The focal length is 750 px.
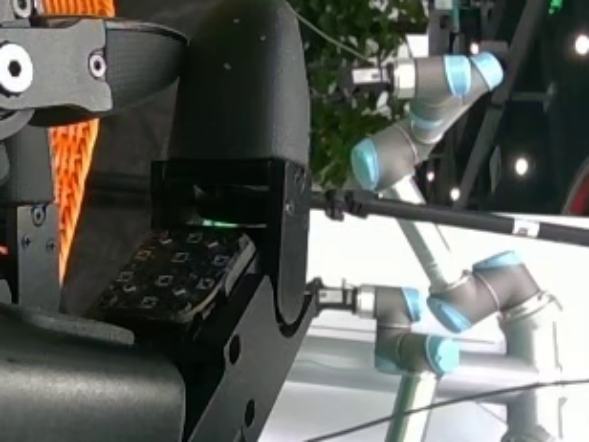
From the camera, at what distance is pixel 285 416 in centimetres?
199.3

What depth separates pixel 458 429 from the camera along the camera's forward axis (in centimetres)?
188.4

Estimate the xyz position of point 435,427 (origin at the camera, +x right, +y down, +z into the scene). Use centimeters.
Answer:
(33.4, 50.0, 187.5)

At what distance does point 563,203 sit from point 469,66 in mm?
5646

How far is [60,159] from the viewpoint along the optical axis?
0.471m

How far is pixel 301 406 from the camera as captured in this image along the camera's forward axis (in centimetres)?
197.8

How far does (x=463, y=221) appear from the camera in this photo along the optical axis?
982 mm

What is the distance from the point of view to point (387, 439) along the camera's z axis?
1.522 meters

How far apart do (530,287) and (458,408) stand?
34.0 cm

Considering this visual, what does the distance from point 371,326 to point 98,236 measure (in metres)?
0.976

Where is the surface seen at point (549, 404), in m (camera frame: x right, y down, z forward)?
(0.576, 0.419, 1.798)

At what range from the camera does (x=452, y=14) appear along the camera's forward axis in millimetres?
6946

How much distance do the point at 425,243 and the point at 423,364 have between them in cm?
41.5

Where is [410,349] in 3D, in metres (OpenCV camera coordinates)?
(0.229, 0.259, 1.559)

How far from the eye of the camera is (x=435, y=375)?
5.043ft

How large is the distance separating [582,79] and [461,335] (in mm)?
4986

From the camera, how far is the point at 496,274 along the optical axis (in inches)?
74.46

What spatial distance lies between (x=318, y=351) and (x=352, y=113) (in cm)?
306.8
